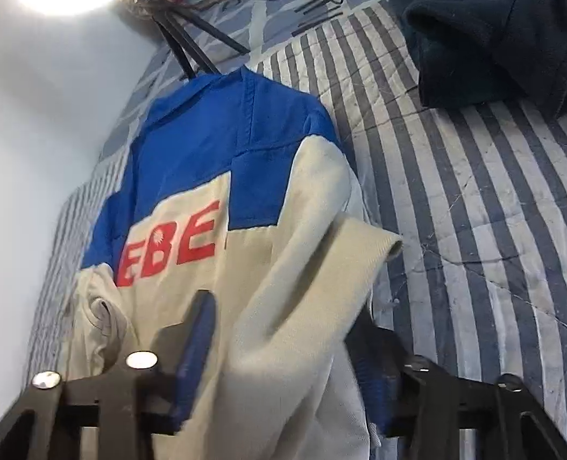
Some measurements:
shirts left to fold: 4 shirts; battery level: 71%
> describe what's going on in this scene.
a rumpled garment in cream and blue is lying on a striped cover, with some dark fabric in the top right corner. black gripper parts with metal screws poke in from the bottom of the view.
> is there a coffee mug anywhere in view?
no, there's no coffee mug in view.
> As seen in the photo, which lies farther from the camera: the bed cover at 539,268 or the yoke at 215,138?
the yoke
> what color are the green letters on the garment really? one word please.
red
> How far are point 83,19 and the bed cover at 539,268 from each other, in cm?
114.7cm
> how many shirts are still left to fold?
there are 4 shirts left to fold.
